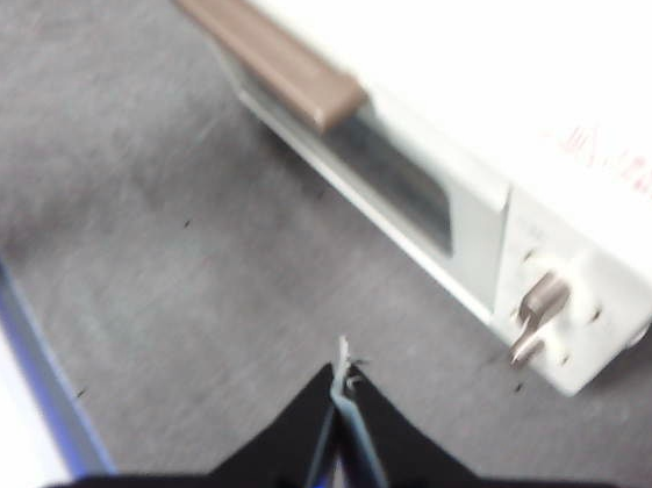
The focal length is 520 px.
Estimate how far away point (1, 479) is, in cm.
40.0
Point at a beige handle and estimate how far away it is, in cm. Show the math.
Location: (317, 91)
Edges: (252, 71), (284, 32)
Span in the image = sqrt((284 - 252)^2 + (71 - 32)^2) = 50 px
True span ≈ 2.4 cm
Distance = focal length * true span / span in the image = 520 * 2.4 / 50 = 25.0 cm
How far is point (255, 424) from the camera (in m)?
0.38
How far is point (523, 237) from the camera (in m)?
0.21
